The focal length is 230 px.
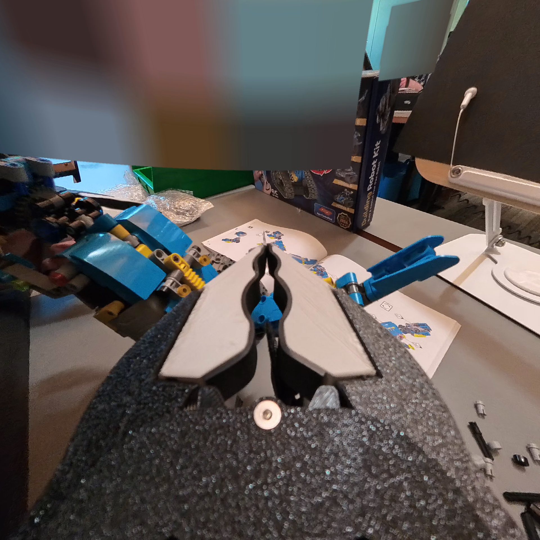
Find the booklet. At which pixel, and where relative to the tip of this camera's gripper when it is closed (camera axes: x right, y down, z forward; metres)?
[303,248], offset (0.053, -0.018, 0.194)

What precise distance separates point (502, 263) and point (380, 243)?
0.159 metres

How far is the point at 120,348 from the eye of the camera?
250mm

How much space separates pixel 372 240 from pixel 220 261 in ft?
0.932

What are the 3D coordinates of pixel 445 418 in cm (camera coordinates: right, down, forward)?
(4.2, 3.6, 5.4)

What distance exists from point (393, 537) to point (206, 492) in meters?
0.032

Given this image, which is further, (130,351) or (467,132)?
(467,132)

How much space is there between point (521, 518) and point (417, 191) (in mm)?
2318

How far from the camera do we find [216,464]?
0.044m

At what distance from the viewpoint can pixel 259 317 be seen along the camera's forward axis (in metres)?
0.144

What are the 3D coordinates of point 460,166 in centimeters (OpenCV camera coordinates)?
(20.5, -11.2, 24.3)

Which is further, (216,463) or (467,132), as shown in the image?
(467,132)

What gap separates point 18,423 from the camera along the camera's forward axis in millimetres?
189

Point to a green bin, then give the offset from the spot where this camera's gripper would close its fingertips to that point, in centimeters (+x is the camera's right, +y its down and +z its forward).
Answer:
(190,181), offset (-18.7, -19.3, 38.0)

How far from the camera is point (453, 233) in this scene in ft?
1.323

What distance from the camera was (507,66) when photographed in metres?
0.224

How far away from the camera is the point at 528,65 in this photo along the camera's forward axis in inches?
8.35

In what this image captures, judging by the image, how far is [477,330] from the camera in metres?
0.249

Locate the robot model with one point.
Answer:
[117,263]

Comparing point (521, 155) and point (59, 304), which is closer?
point (521, 155)
